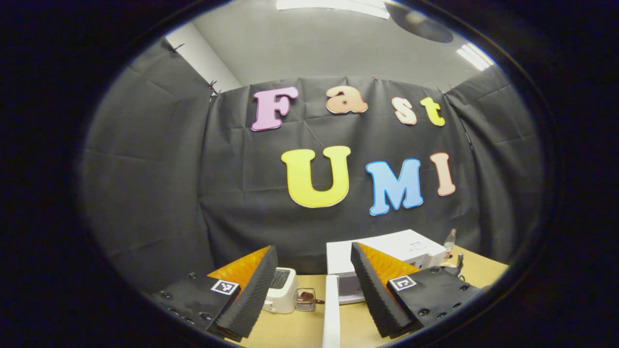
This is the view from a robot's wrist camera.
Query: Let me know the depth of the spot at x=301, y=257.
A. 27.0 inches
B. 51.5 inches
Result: A
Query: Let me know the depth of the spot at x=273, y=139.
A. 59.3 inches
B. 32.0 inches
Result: B
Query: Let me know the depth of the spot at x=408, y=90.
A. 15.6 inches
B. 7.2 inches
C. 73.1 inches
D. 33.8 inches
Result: D
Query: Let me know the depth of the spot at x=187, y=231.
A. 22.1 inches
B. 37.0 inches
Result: A
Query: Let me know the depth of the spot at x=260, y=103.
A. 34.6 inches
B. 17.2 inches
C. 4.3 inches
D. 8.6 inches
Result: A
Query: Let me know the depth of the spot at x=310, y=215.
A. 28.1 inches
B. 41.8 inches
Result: A
